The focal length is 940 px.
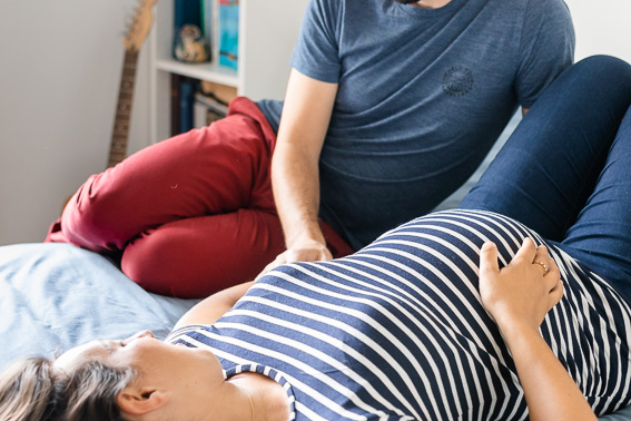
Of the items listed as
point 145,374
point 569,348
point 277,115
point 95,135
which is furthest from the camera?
point 95,135

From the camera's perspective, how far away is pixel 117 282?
155cm

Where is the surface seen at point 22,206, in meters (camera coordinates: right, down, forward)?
(-0.88, -0.01, 2.79)

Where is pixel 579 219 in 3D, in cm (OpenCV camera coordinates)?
(38, 1, 138)

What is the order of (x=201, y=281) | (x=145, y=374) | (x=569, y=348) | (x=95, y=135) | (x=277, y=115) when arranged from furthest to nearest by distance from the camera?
(x=95, y=135)
(x=277, y=115)
(x=201, y=281)
(x=569, y=348)
(x=145, y=374)

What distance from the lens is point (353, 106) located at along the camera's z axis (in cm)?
184

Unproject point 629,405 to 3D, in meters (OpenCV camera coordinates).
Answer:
(0.40, 0.25, 1.23)

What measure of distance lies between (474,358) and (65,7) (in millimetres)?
2010

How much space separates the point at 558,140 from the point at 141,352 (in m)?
0.78

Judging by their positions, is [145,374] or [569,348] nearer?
[145,374]

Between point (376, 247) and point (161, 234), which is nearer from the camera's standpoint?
point (376, 247)

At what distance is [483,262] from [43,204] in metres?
2.00

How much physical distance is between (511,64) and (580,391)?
2.57ft

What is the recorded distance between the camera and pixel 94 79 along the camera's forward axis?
112 inches

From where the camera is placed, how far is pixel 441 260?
1.15 m

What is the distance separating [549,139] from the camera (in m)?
1.47

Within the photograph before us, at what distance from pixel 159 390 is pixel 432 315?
1.06 ft

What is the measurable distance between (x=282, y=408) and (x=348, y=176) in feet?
3.02

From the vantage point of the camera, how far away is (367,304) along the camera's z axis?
3.44 feet

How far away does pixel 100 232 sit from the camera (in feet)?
5.45

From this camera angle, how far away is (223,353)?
1.06 metres

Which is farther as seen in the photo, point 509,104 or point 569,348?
point 509,104

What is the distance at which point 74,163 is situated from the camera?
9.44 feet
